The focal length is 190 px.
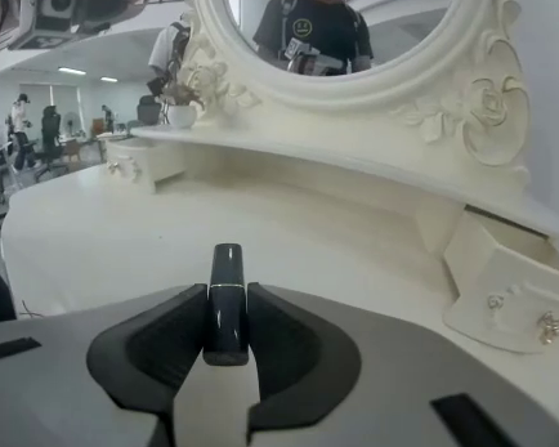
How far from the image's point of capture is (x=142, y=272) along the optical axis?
149 millimetres

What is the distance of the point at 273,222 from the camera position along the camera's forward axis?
24.8 cm

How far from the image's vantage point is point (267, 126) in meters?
0.32

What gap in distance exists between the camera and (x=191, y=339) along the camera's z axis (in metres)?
0.09

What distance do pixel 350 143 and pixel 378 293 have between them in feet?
0.65

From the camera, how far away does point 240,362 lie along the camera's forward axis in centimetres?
9.8

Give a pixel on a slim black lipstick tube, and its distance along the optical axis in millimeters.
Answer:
(226, 300), 108 millimeters

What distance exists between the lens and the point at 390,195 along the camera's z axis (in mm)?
281

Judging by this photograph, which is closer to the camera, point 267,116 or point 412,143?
point 412,143

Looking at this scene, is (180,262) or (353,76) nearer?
(180,262)

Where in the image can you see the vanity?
(121, 242)

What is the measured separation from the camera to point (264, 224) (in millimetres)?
241

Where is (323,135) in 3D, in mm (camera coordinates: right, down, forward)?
(72, -130, 280)

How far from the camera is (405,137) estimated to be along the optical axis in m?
0.24

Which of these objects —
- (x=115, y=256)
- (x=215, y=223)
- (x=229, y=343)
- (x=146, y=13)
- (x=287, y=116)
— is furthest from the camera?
(x=146, y=13)

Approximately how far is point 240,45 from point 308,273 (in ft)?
1.32

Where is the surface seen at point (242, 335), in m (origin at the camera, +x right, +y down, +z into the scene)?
(-0.018, 0.063, 0.104)

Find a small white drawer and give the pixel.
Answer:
(514, 290)

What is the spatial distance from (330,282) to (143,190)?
297 mm

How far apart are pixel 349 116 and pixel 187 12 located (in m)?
0.42
